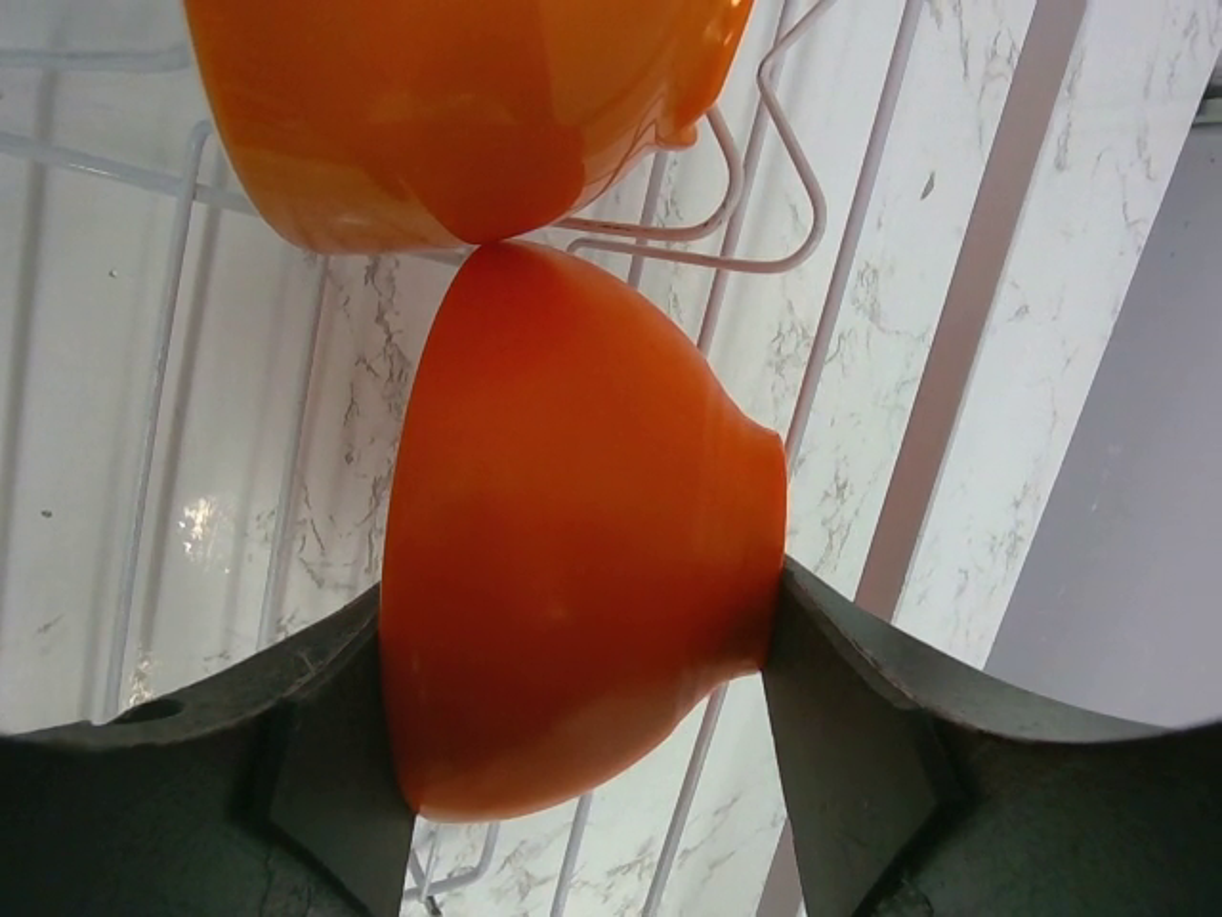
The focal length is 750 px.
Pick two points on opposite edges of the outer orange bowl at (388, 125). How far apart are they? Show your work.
Physical size ~ 6.4 cm
Opposite edges: (218, 126), (694, 126)
Size in the image = 694 - 218 = 476 px
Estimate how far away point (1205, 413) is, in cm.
46.2
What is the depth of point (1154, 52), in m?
0.38
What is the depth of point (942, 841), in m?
0.07
